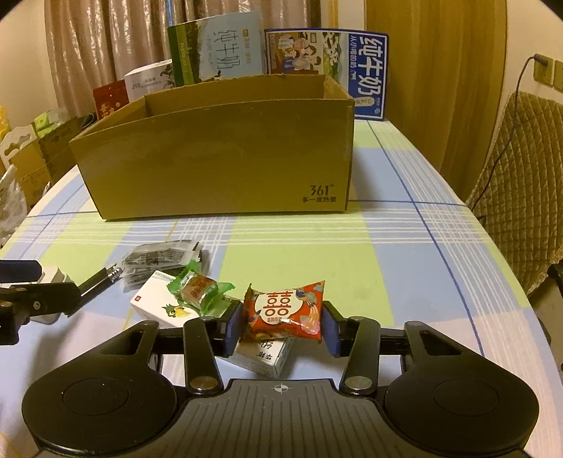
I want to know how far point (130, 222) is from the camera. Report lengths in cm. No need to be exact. ~31 cm.
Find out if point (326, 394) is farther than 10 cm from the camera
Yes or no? No.
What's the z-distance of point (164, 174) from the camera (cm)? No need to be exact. ~27 cm.
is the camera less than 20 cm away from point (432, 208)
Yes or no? No.
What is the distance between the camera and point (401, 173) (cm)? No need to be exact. ~37 cm.
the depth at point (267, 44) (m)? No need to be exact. ~0.47 m.
